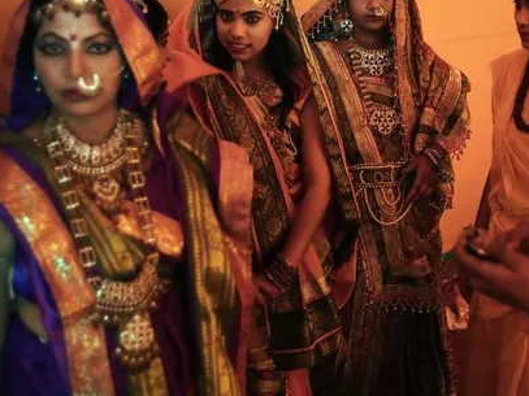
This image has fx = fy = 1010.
Not the length, the width: how wide is the gold pendant at <137, 343>?
A: 9 cm B: 6 cm C: 4 cm
-> B
From the image, estimate how long the gold necklace at <116, 294> really is.
A: 58 cm B: 40 cm
-> B
How far away does the gold pendant at <137, 343> sit from the point where this was shot?
A: 628 cm B: 154 cm C: 76 cm D: 311 cm
-> B
